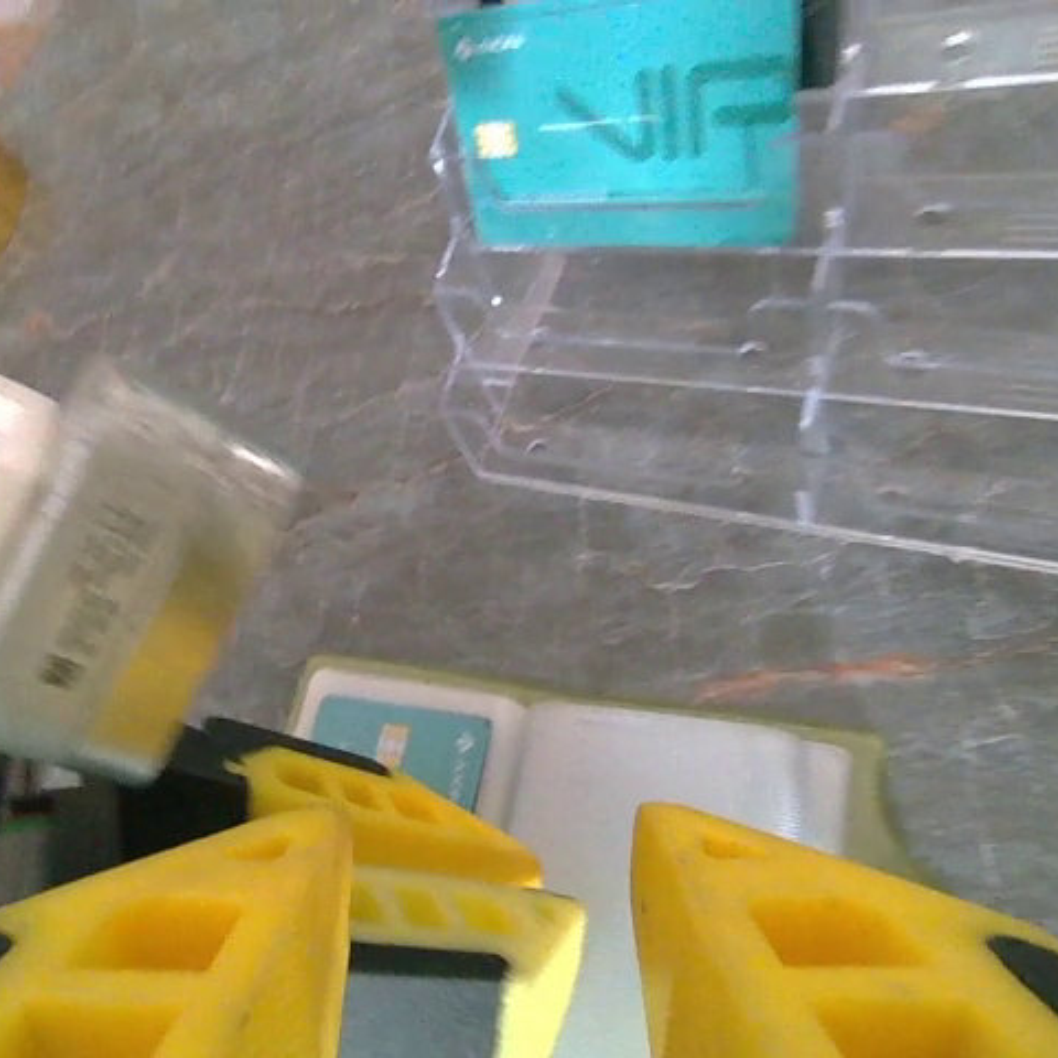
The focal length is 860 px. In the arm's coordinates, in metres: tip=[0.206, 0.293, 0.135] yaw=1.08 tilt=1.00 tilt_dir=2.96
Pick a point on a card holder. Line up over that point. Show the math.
Card holder: at (693, 774)
Where the gripper would land: (726, 906)
Gap right in the image ≈ -0.002 m
Gap up in the image ≈ 0.027 m
Image right, in the arm's axes = (cos(yaw), sin(yaw)) = (cos(1.08), sin(1.08)) = (0.471, 0.882)
Image up, in the arm's axes = (-sin(yaw), cos(yaw)) = (-0.882, 0.471)
Move = gap right × image right + gap up × image up = -0.002 × (0.471, 0.882) + 0.027 × (-0.882, 0.471) = (-0.025, 0.011) m
New position = tip + move = (0.206, 0.293) + (-0.025, 0.011) = (0.181, 0.304) m
Distance to move = √((-0.025)² + 0.011²) = 0.027 m
Lined up to begin with (within 0.02 m)? 0.027 ≥ 0.02, so no
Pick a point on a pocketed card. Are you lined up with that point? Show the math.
Pocketed card: at (411, 739)
Where the gripper would land: (726, 906)
Gap right in the image ≈ -0.075 m
Gap up in the image ≈ 0.043 m
Image right, in the arm's axes = (cos(yaw), sin(yaw)) = (cos(1.08), sin(1.08)) = (0.471, 0.882)
Image up, in the arm's axes = (-sin(yaw), cos(yaw)) = (-0.882, 0.471)
Move = gap right × image right + gap up × image up = -0.075 × (0.471, 0.882) + 0.043 × (-0.882, 0.471) = (-0.073, -0.046) m
New position = tip + move = (0.206, 0.293) + (-0.073, -0.046) = (0.133, 0.247) m
Distance to move = √((-0.073)² + (-0.046)²) = 0.086 m
Lined up (within 0.02 m)? 0.086 ≥ 0.02, so no
